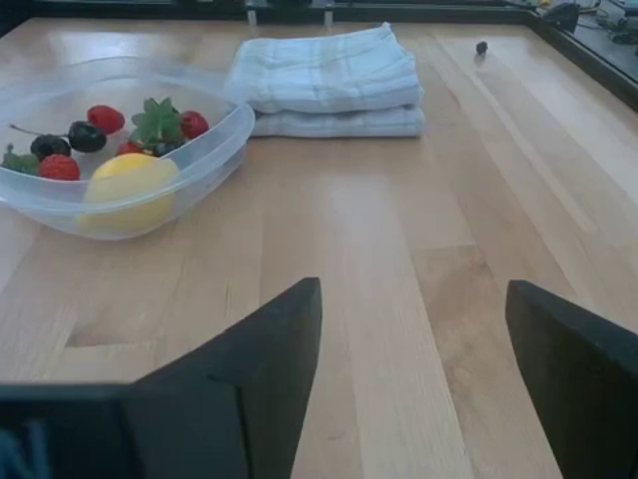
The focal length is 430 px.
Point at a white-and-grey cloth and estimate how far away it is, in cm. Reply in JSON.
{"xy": [326, 87], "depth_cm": 35.9}
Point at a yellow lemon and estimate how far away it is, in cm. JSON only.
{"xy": [134, 173], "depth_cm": 24.1}
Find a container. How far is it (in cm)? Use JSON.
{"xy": [146, 197], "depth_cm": 24.3}
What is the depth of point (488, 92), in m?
0.463
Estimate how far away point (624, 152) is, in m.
0.384
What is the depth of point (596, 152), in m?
0.382
